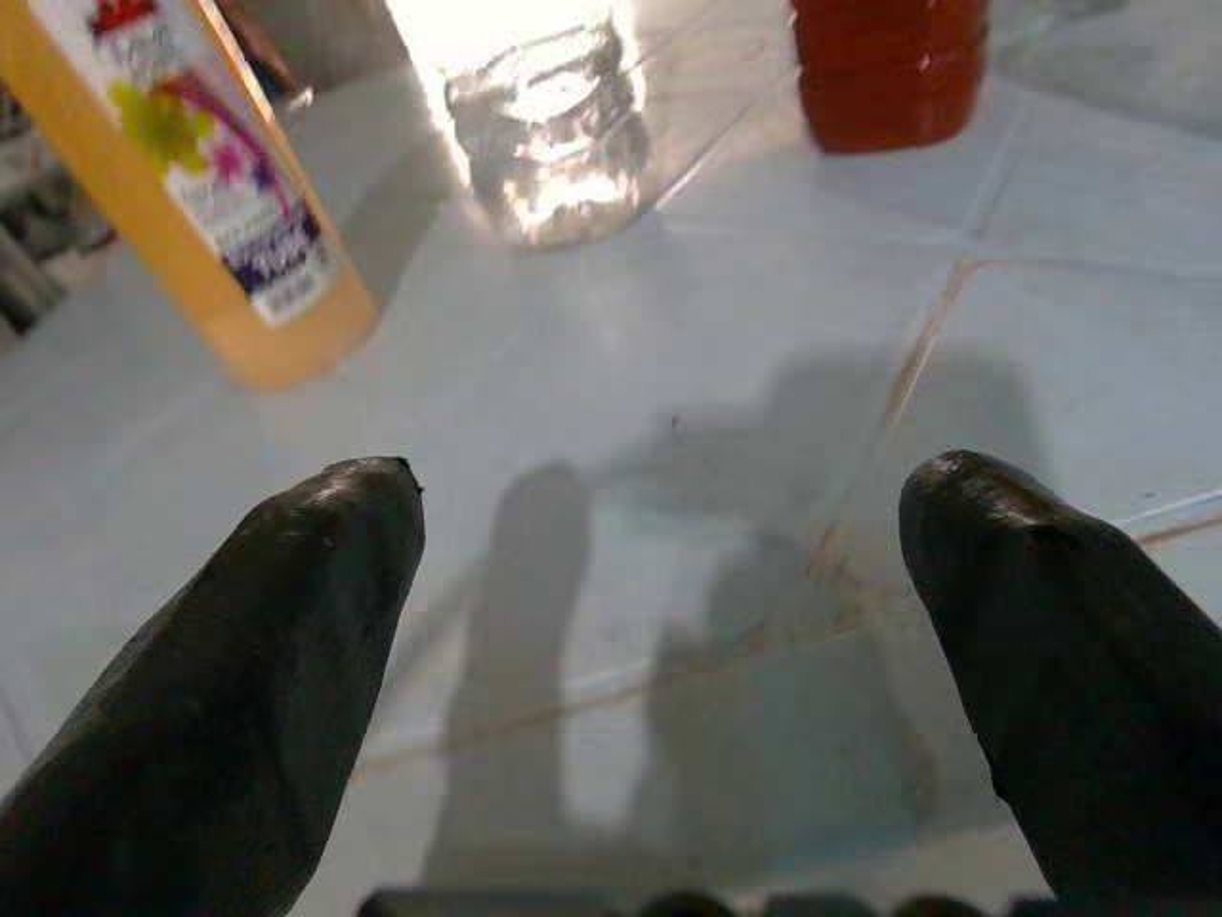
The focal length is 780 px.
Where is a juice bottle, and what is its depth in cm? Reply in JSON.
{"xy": [142, 90], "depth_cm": 18.6}
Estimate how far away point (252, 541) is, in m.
0.072
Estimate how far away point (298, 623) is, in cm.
6.7
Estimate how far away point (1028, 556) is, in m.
0.074
